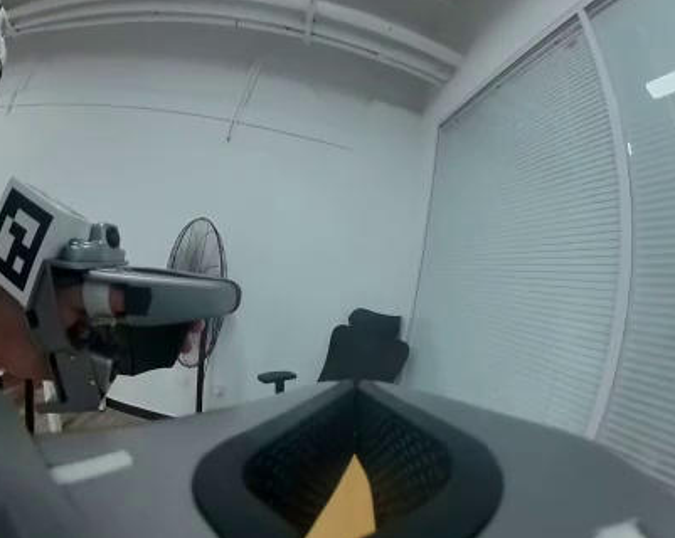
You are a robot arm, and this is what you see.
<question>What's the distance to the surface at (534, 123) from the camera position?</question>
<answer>Around 73 cm</answer>
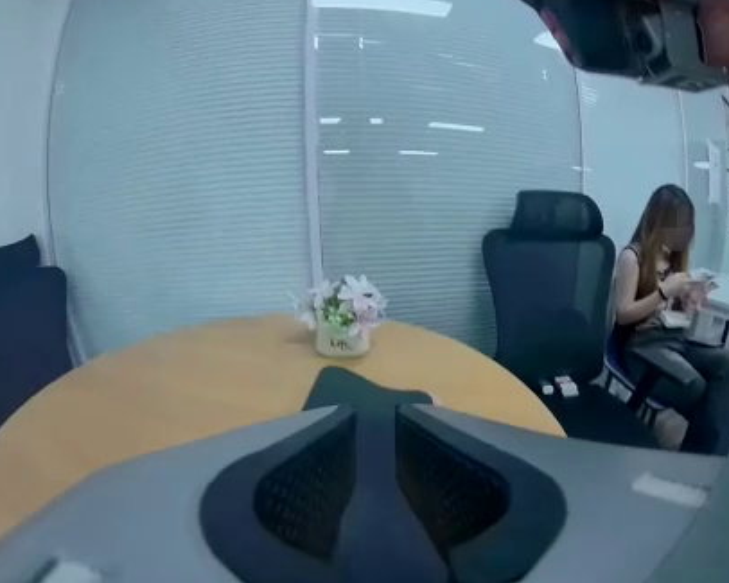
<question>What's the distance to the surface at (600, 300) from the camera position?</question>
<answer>Around 80 cm</answer>
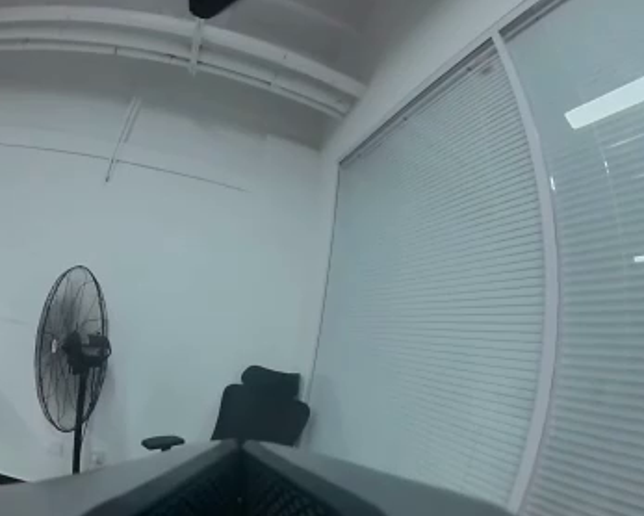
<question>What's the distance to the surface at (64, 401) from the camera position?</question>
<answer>Around 90 cm</answer>
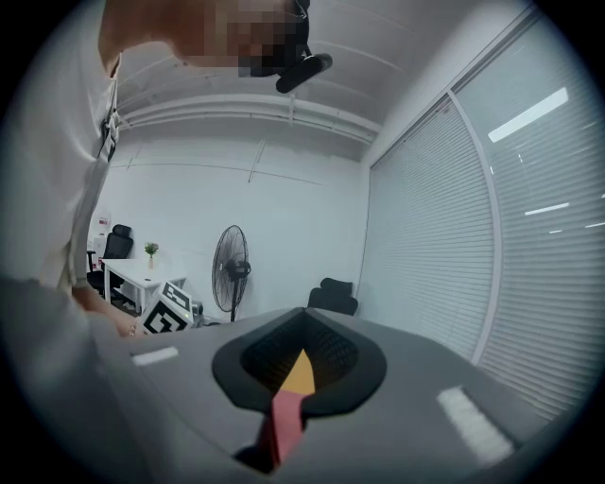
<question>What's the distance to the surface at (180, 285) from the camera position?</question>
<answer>Around 134 cm</answer>
